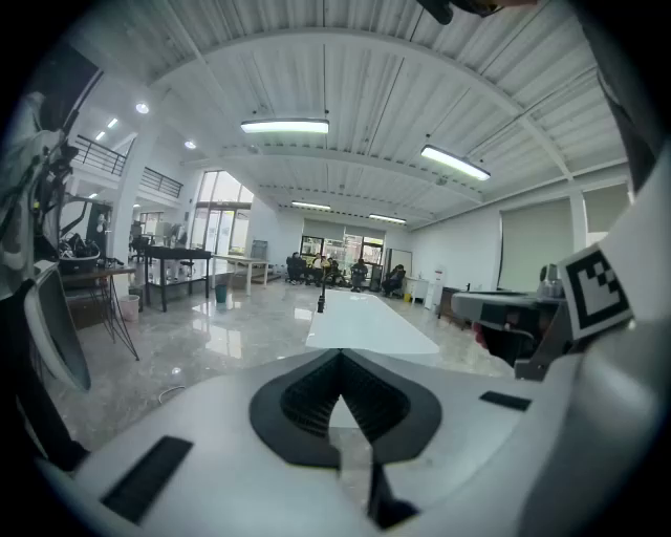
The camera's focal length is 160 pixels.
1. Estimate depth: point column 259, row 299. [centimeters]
about 306.2 centimeters
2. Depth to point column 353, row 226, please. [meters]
about 5.474 meters
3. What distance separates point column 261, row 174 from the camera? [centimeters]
about 356.5 centimeters
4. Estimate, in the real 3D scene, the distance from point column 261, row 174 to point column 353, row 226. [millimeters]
about 3335 millimeters
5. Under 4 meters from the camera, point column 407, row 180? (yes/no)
yes
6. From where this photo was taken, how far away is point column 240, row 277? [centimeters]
about 352.2 centimeters
